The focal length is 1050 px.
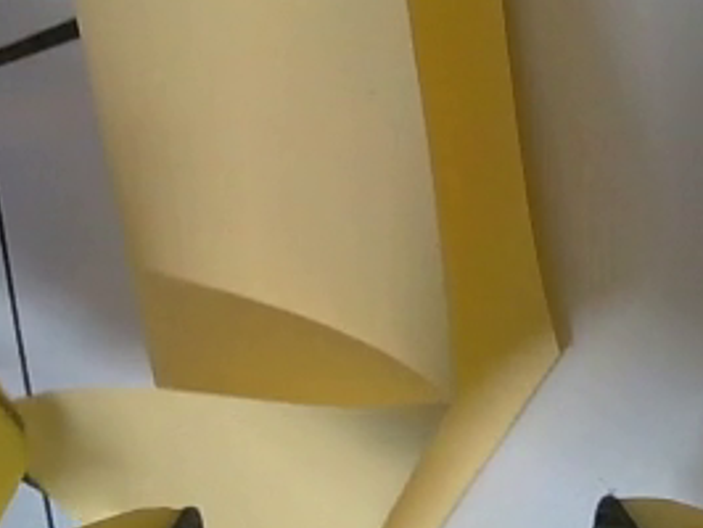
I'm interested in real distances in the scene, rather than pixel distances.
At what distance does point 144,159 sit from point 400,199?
2.64 inches

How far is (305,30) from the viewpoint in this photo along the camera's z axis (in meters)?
0.12

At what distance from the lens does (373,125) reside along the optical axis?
10.9 centimetres

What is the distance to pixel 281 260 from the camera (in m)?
0.13

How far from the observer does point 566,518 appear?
116 millimetres

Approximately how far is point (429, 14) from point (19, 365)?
18.1 cm

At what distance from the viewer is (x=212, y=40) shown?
13.4 centimetres

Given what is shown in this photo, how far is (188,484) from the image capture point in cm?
15.8

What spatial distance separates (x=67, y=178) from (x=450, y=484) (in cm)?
11.7

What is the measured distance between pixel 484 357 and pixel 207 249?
5.5 centimetres

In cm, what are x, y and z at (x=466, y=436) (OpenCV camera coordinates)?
(1.3, 1.9, 11.6)

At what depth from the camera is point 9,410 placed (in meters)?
0.15

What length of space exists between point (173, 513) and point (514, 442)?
46 mm

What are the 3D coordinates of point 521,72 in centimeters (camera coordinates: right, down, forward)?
(1.8, -2.0, 10.7)

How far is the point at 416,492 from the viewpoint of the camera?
12.2cm

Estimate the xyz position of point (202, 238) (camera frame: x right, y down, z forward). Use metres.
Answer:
(-0.021, -0.004, 0.150)

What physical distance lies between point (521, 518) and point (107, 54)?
0.318ft

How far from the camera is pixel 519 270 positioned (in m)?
0.11
